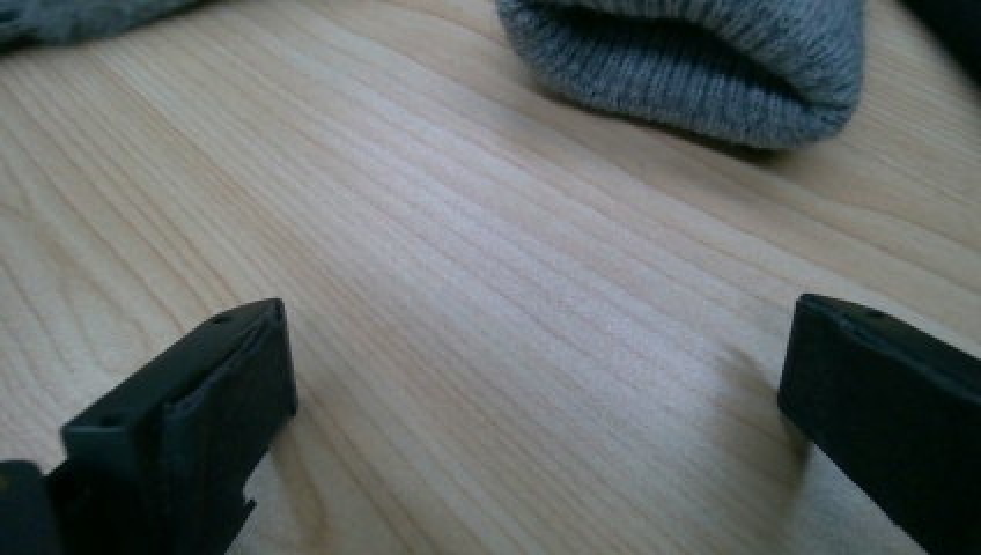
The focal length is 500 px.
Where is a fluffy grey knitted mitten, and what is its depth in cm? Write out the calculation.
Location: (736, 70)
Edges: (540, 75), (859, 75)
Size in pixels = 859 - 540 = 319 px
Physical size ~ 6.7 cm
Depth = focal length * physical size / size in pixels = 500 * 6.7 / 319 = 10.5 cm
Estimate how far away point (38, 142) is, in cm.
12.7
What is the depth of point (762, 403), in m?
0.096
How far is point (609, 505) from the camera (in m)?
0.088
